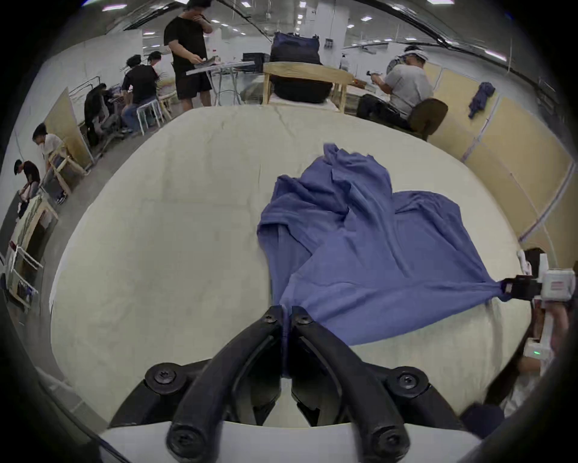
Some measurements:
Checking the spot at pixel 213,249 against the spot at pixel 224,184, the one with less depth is the spot at pixel 213,249.
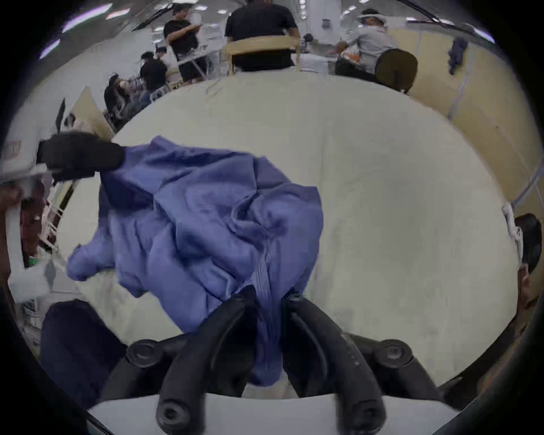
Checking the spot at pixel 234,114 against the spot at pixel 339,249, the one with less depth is the spot at pixel 339,249.
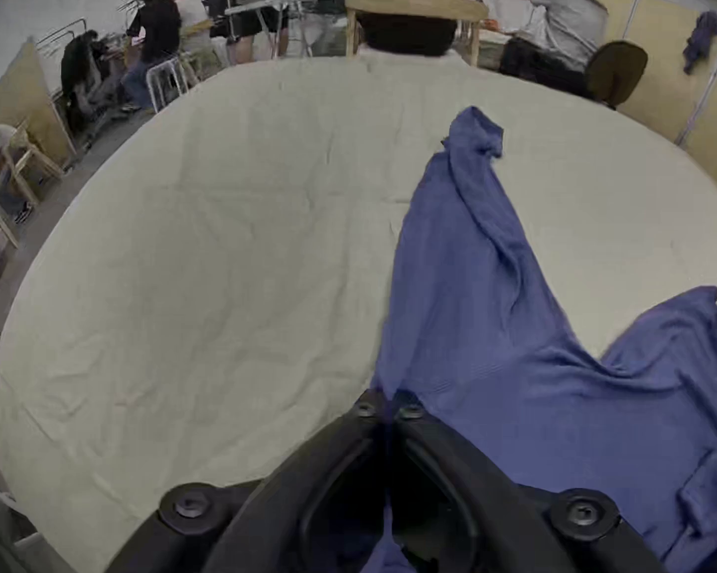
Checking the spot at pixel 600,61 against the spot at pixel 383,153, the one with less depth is the spot at pixel 383,153.
